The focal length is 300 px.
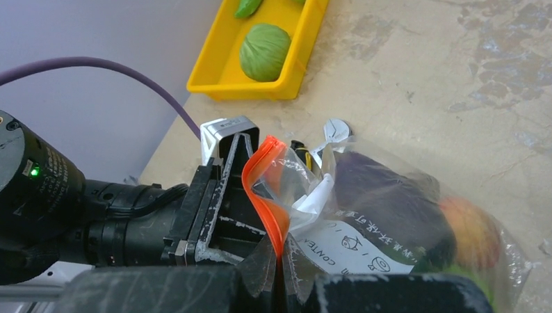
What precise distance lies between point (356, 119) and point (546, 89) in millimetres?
214

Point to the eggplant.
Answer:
(386, 195)

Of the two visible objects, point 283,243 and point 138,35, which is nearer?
point 283,243

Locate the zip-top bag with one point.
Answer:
(400, 222)

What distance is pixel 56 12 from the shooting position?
1.710 ft

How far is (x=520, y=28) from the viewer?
0.359 m

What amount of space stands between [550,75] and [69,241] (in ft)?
1.546

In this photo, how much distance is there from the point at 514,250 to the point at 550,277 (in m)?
0.033

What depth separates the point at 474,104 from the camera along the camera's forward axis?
1.168 ft

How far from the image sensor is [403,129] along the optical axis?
395 mm

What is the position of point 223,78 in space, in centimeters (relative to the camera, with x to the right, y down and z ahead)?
(-11.2, -16.6, 65.6)

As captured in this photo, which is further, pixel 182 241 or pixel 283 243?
pixel 182 241

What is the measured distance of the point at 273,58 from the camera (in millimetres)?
496

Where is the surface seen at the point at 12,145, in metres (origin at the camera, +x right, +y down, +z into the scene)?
(-0.117, -0.005, 0.135)

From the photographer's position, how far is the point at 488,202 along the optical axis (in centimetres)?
31.2

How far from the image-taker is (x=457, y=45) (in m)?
0.396

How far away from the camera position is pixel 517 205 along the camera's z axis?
0.972 ft

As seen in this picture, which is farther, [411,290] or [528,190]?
[528,190]

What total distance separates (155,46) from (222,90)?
0.711 ft
